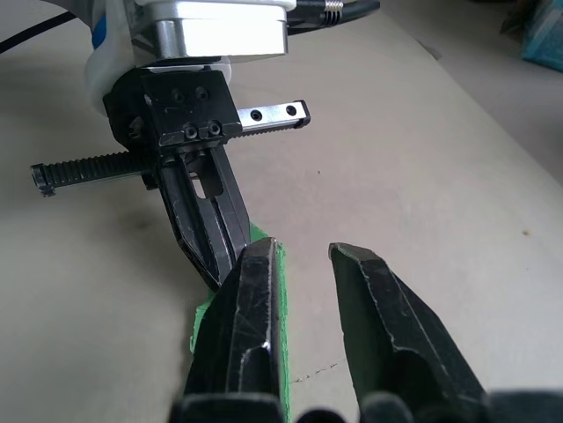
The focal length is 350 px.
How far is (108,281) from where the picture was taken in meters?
0.157

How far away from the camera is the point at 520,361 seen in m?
0.162

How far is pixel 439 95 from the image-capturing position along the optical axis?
30.6cm

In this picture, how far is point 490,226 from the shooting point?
21.7 centimetres

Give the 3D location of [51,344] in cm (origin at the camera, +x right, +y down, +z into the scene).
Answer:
(-9.3, 5.4, 13.7)

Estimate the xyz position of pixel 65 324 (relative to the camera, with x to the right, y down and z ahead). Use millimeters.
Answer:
(-91, 48, 143)

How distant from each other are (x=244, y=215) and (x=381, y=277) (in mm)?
89

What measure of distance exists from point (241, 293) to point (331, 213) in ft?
0.468

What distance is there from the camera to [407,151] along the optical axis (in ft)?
0.825

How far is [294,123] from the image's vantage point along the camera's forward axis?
0.528 feet

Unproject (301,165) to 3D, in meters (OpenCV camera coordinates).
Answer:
(0.013, -0.029, 0.228)

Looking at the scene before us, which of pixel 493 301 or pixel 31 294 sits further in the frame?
pixel 493 301

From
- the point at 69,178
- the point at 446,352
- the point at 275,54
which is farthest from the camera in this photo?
the point at 69,178

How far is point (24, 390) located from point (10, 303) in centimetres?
3.8

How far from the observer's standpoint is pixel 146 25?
0.095 metres

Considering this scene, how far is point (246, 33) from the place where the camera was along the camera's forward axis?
0.102 meters

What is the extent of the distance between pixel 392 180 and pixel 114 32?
18.0cm

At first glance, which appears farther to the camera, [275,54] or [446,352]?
[275,54]

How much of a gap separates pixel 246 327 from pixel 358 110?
0.243m

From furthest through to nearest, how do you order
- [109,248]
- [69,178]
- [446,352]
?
[109,248] > [69,178] > [446,352]

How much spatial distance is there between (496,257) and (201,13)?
0.202m

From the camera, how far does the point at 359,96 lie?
0.285m

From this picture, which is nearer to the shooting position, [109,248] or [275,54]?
[275,54]
